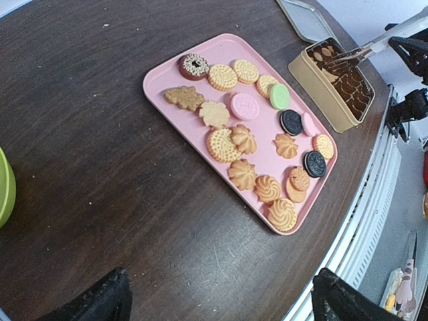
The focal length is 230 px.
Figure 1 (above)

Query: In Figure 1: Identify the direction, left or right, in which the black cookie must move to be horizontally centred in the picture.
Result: left
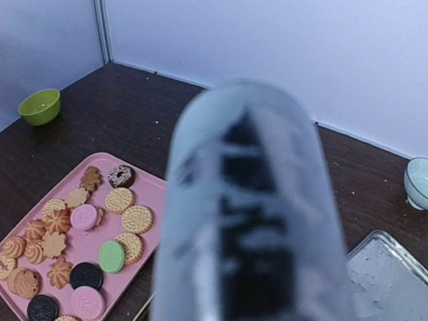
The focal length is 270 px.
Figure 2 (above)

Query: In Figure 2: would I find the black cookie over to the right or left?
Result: left
